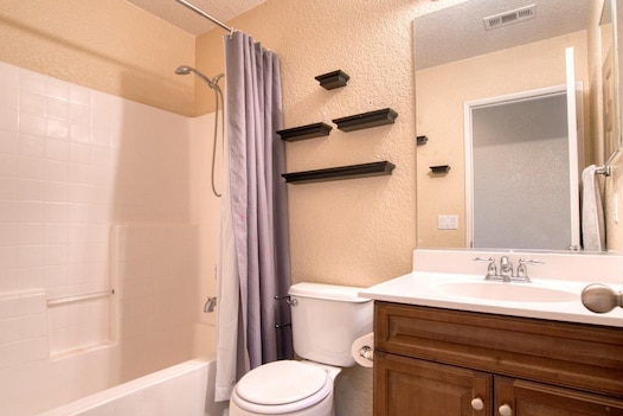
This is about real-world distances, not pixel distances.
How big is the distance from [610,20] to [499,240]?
33.8 inches

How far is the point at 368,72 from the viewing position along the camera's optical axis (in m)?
1.83

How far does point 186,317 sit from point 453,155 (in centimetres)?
195

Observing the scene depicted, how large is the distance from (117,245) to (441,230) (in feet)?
5.87

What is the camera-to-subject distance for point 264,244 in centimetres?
184

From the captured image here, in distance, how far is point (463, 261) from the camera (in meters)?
1.49

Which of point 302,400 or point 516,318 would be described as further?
point 302,400

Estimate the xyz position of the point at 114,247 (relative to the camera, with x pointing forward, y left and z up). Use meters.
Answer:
(2.04, 1.15, -0.23)

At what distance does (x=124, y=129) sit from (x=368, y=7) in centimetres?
158

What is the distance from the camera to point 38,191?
1776 mm

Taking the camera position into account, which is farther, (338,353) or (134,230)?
(134,230)

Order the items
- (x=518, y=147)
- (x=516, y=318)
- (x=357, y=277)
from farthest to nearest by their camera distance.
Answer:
(x=357, y=277), (x=518, y=147), (x=516, y=318)

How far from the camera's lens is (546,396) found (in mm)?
870

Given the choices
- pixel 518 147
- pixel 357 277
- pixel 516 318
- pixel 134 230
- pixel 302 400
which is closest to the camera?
pixel 516 318

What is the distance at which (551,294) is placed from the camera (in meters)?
1.16

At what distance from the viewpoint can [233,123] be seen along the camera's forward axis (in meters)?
1.76

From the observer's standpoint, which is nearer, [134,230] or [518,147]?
[518,147]

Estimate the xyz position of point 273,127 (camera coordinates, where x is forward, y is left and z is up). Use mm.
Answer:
(2056, 223, 464)

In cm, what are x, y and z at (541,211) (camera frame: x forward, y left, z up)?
(138, -92, -2)

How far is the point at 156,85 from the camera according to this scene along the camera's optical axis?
2.42 m

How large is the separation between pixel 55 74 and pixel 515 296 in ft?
8.05

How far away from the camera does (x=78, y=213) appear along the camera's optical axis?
1.92m

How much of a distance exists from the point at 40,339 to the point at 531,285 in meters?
2.19
